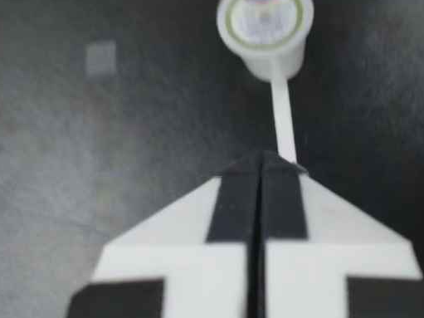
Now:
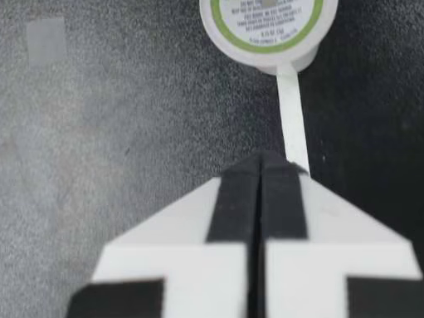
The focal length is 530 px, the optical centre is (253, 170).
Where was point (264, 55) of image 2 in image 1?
[260, 52]
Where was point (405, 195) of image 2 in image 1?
[367, 167]
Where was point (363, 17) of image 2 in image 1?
[336, 42]
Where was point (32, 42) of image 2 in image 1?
[89, 58]
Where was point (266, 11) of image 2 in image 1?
[263, 23]
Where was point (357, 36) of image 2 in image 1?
[331, 55]
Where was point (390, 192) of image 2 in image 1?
[355, 164]
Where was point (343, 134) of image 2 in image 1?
[320, 123]
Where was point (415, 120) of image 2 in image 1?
[374, 113]
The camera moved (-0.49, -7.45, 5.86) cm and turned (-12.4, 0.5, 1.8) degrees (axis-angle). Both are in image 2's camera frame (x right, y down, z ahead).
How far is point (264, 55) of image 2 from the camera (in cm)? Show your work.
Match in image 1: (260, 52)
Lens distortion: small
Without the rotation = (260, 52) rotated by (12.4, -0.5, -1.8) degrees = (250, -77)
Shift in y = -77 - 55 = -132 px
Pixels from centre = -77 - 170 = -247 px
Depth = (focal length · move down - pixels from centre · move ahead) / shift = (530 · (-7.45) - (-247) · 5.86) / (-132) = (-3948.5 - (-1447.42)) / (-132) = -2501.08 / (-132) = 18.9 cm
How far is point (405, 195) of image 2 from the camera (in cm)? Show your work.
Match in image 1: (367, 167)
Lens distortion: small
Without the rotation = (367, 167) rotated by (12.4, -0.5, -1.8) degrees = (363, 47)
Shift in y = 47 - 195 = -148 px
Pixels from centre = 47 - 170 = -123 px
Depth = (focal length · move down - pixels from centre · move ahead) / shift = (530 · (-7.45) - (-123) · 5.86) / (-148) = (-3948.5 - (-720.78)) / (-148) = -3227.72 / (-148) = 21.8 cm
